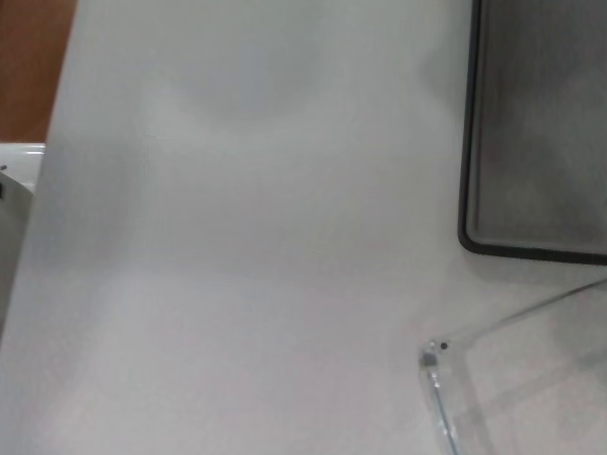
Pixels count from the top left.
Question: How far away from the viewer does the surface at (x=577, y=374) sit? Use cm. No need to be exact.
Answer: about 26 cm

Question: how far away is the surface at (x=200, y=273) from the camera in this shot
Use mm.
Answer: about 272 mm

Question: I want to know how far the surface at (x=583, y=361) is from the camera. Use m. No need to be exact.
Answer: about 0.26 m

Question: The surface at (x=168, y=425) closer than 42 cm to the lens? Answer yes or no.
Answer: yes

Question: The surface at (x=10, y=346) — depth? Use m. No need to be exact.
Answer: about 0.27 m

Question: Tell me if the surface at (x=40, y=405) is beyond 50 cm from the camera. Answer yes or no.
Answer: no

